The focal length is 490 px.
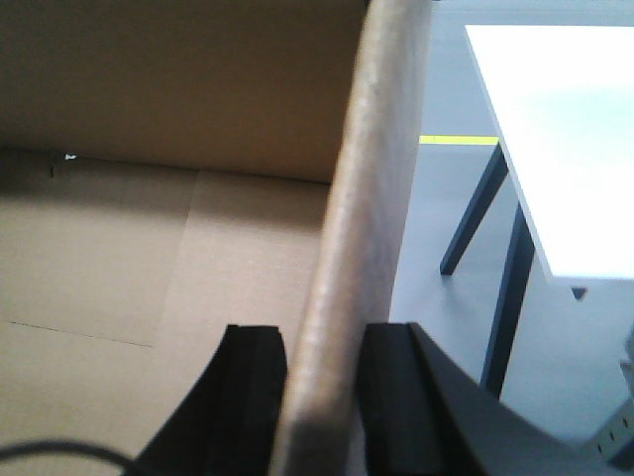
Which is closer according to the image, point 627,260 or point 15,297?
point 15,297

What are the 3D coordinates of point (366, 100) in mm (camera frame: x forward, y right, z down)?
(106, 11, -26)

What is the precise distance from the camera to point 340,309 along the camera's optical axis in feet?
0.301

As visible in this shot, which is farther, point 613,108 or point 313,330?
point 613,108

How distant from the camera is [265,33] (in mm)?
192

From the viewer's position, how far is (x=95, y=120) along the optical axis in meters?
0.302

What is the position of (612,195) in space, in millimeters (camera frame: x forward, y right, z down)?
(682, 409, -36)

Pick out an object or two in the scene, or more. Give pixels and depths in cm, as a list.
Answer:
- table (565,128): 77.7 cm

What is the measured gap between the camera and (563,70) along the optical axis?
0.856 m

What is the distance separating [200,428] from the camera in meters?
0.079

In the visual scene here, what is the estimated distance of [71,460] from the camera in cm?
31.6

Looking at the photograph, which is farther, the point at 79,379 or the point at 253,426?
the point at 79,379

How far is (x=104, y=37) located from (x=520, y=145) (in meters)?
0.683

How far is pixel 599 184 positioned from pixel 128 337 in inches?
25.73

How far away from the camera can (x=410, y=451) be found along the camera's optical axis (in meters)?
0.074

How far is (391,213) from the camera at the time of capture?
0.438ft

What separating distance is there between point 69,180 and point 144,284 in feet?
0.359

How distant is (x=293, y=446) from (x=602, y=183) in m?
0.746
